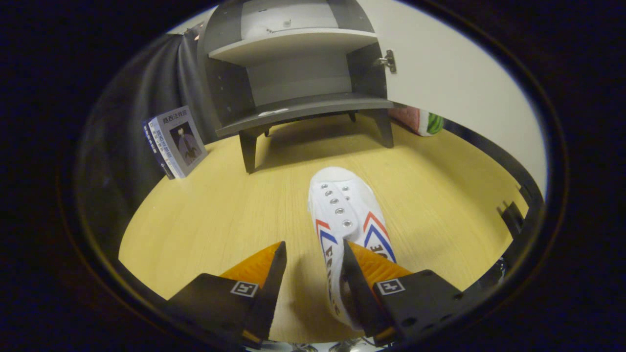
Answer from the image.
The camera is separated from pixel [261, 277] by 8.3 centimetres.
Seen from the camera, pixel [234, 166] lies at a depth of 40.5 centimetres.
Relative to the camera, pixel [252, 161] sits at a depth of 35.1 centimetres.
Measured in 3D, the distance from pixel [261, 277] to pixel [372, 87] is 45.0 centimetres.
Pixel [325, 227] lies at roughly 16.6 centimetres from the camera.
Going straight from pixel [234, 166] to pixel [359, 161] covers 33.0 centimetres.
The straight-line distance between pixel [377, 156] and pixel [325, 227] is 26.8 centimetres.
